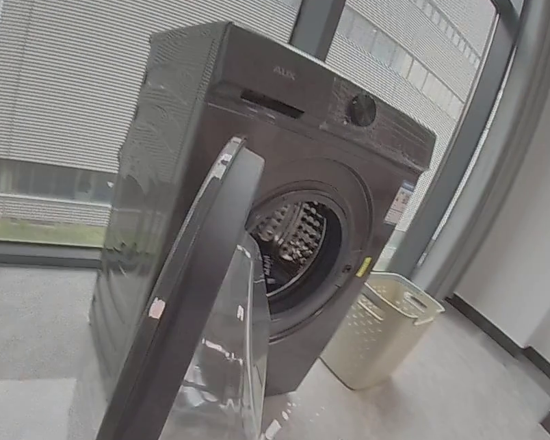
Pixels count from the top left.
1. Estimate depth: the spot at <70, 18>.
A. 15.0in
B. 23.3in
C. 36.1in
C
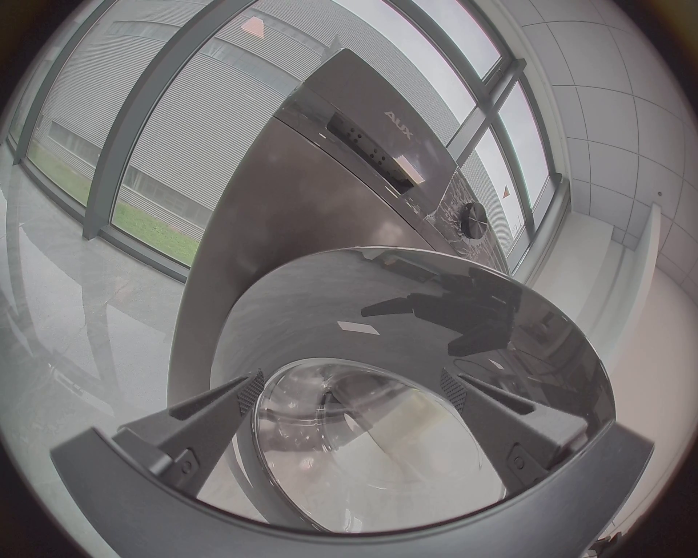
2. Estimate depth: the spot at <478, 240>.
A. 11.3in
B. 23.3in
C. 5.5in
A
